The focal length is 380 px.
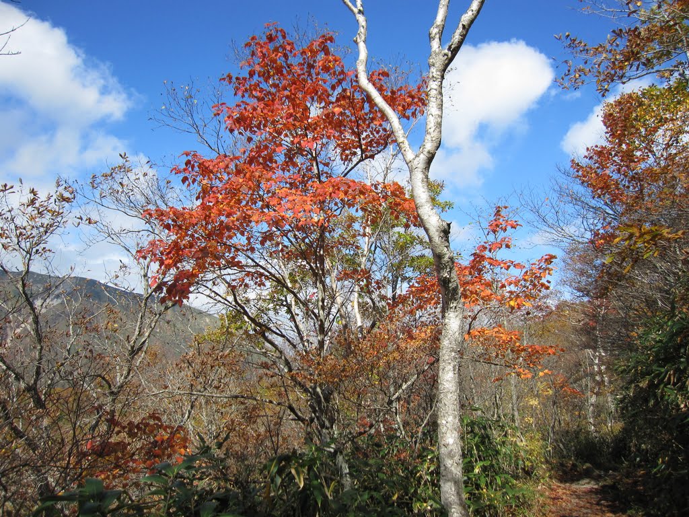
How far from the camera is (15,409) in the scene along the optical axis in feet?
11.4

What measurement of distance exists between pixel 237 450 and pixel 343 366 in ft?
4.96

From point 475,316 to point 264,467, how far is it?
4.44 m

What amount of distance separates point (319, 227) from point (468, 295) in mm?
2481

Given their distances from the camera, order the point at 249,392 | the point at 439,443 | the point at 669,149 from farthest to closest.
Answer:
the point at 669,149 → the point at 249,392 → the point at 439,443

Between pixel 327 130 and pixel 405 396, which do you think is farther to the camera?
pixel 405 396

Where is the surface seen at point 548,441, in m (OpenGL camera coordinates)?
(5.41, -4.87, -10.20)

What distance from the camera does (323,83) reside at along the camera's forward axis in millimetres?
5371

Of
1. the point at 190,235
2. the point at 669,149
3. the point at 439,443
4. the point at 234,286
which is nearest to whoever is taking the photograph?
the point at 439,443

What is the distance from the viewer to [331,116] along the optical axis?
521 centimetres

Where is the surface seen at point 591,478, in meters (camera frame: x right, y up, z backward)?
(5.07, -4.50, -7.86)

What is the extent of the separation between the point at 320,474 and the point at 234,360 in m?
4.69

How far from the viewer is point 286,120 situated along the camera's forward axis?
5.15 m

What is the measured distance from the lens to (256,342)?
6.13m

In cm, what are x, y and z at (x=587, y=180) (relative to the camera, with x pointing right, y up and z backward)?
(645, 207, -1020)

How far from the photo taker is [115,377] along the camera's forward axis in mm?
8391

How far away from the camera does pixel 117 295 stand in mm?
8570

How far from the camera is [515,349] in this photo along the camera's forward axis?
21.7 ft

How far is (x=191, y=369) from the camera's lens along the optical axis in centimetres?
731

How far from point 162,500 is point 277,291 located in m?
4.83

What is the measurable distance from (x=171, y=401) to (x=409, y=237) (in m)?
7.09

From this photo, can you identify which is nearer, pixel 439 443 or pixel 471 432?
pixel 439 443

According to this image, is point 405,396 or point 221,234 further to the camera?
point 405,396
